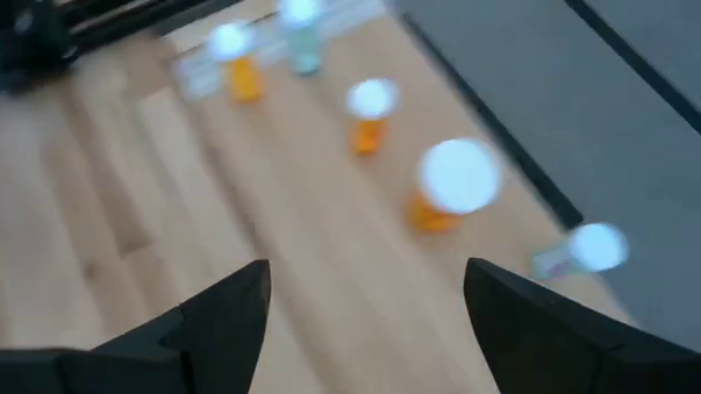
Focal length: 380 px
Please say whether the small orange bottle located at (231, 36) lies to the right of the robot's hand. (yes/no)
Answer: no
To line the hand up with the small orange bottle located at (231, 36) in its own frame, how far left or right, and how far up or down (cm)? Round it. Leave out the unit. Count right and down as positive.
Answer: [-8, -8]
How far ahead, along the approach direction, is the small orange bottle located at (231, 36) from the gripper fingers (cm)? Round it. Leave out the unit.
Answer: 19
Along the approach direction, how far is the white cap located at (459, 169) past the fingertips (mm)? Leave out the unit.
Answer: 120
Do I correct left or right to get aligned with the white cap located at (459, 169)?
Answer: right
